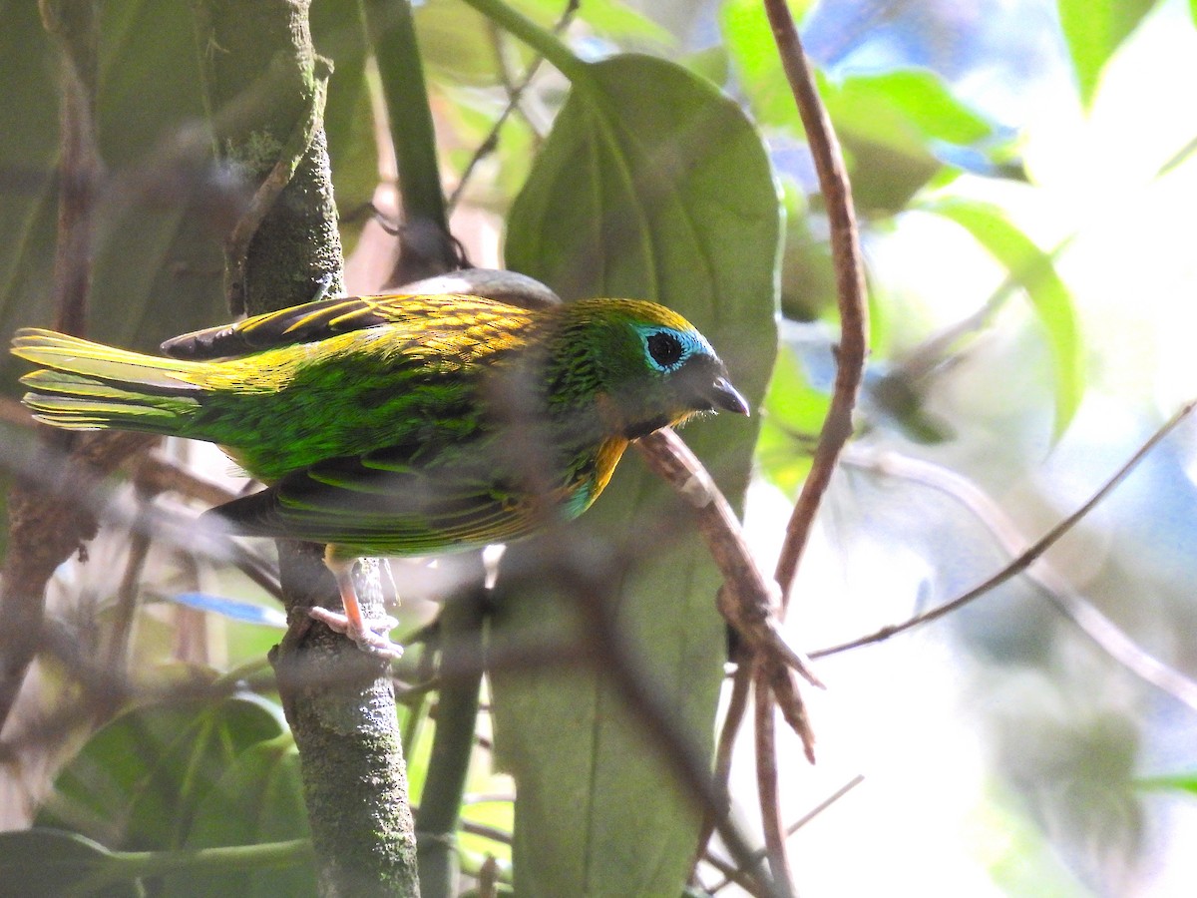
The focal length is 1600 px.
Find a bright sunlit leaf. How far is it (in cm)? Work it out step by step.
Pixel: (1036, 291)
Edge pixels: (980, 203), (1079, 403)
Apparent size = √((1079 − 980)² + (403 − 203)²) = 223 px
True size ≈ 5.2 cm
Distance = focal length × true size ÷ apparent size = 1600 × 5.2 ÷ 223 = 37.3 cm
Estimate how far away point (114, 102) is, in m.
0.310
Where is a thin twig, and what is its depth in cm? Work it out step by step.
Pixel: (724, 550)
Edge pixels: (659, 430), (818, 686)
Apparent size = √((818 − 659)² + (686 − 430)²) = 301 px
True size ≈ 5.3 cm
Distance = focal length × true size ÷ apparent size = 1600 × 5.3 ÷ 301 = 28.2 cm
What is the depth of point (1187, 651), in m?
0.444
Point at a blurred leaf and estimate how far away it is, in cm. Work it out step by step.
Pixel: (155, 770)
Edge pixels: (42, 825), (271, 705)
Apparent size = √((271 − 42)² + (825 − 705)²) = 259 px
True size ≈ 5.0 cm
Distance = focal length × true size ÷ apparent size = 1600 × 5.0 ÷ 259 = 30.9 cm
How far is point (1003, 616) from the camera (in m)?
0.444
